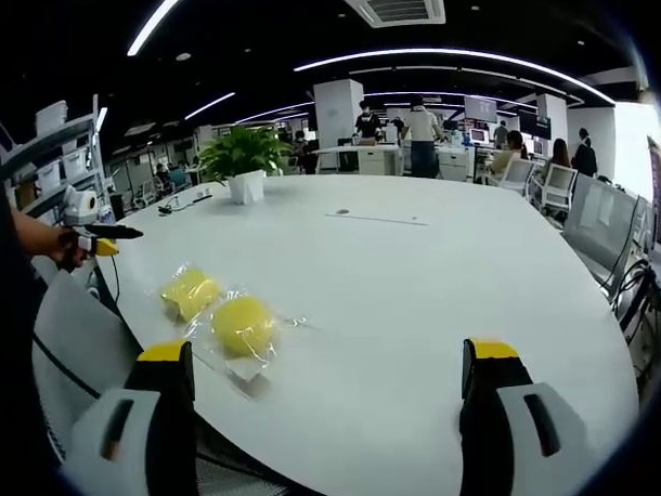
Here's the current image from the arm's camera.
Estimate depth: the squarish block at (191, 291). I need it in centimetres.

approx. 31.5 centimetres

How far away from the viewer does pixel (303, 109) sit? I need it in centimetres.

approx. 558.1 centimetres

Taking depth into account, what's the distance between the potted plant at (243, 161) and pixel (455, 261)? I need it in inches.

approx. 30.8 inches

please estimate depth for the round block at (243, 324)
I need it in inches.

approx. 9.8 inches

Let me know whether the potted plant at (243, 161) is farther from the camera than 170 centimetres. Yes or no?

no

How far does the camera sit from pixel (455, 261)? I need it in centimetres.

approx. 38.6 centimetres

